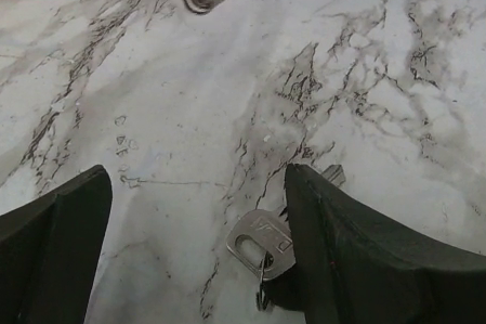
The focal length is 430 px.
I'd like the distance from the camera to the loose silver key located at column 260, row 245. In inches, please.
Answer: 6 inches
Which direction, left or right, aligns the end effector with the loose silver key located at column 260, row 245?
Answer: right
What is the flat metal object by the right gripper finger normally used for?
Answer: It is used to open and close a lock.
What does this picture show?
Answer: A silver key with a small ring and something black attached lies on a white and grey marble-patterned surface near two dark gripper fingers.
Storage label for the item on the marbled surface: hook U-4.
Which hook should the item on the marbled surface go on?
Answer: Hook U-4
